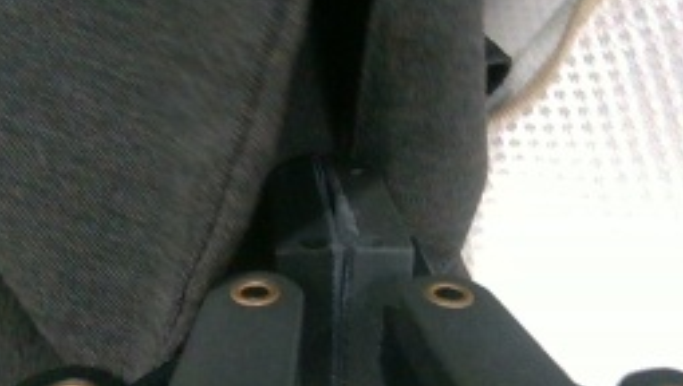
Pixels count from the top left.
**Question:** Could you estimate how far the spot at x=242, y=130 is from the camera?
A) 8.5in
B) 4.0in
**Answer:** B) 4.0in

**Question:** Determine the distance from the spot at x=242, y=130 to the spot at x=341, y=175.
A) 1.4in
B) 2.4in
C) 0.8in
**Answer:** C) 0.8in

**Question:** Depth reading at the spot at x=341, y=175?
A) 2.2in
B) 4.2in
**Answer:** B) 4.2in

**Question:** Figure out whether the spot at x=660, y=191 or the spot at x=250, y=76 is nearer the camera.
A) the spot at x=250, y=76
B) the spot at x=660, y=191
**Answer:** A) the spot at x=250, y=76

